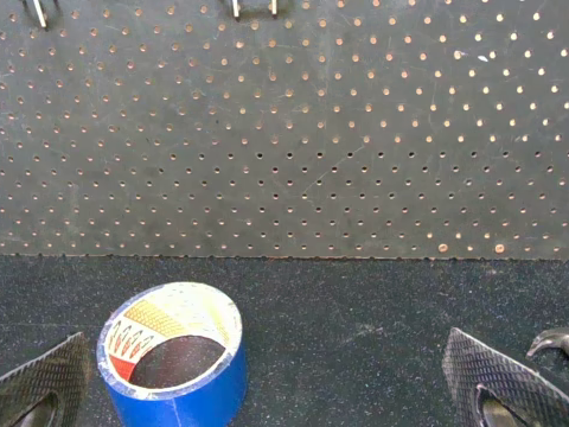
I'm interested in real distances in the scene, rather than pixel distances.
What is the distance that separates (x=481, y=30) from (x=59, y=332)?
397mm

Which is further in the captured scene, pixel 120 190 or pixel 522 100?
pixel 120 190

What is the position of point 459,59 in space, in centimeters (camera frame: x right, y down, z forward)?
(13.2, -11.6, 30.0)

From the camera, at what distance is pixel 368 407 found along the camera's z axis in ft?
0.81

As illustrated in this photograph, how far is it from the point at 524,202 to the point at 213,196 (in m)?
0.27

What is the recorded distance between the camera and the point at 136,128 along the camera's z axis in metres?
0.33

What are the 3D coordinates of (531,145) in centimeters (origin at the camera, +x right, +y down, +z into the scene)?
(20.1, -5.6, 32.4)

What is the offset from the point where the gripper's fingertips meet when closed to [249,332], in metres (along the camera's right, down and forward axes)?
(-0.023, 0.061, 0.200)

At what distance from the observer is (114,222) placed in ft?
1.21

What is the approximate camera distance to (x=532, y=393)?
0.233 ft

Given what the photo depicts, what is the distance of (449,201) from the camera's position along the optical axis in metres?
0.35

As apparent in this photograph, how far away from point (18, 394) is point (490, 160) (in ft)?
1.15

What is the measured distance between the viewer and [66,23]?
29.7 centimetres

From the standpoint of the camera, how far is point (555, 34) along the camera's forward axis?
0.29m

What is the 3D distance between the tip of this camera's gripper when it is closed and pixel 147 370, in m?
0.21

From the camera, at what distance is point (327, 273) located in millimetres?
359

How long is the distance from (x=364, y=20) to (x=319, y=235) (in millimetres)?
182

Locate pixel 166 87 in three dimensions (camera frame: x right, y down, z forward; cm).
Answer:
(-9.7, -10.4, 31.5)

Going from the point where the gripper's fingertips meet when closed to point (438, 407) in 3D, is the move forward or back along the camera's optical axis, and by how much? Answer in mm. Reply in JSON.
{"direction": "forward", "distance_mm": 147}

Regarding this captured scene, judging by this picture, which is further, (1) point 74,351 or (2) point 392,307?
(2) point 392,307

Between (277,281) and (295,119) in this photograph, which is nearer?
(295,119)

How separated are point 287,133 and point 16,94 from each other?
23.5 cm

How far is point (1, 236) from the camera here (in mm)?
382

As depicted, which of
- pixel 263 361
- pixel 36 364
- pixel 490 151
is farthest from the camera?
pixel 490 151

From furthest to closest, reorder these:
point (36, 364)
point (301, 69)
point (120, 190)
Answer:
point (120, 190)
point (301, 69)
point (36, 364)

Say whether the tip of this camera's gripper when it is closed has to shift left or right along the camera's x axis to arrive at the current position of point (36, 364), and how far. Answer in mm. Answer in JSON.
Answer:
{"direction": "left", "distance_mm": 45}

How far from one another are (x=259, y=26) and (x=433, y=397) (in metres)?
0.29
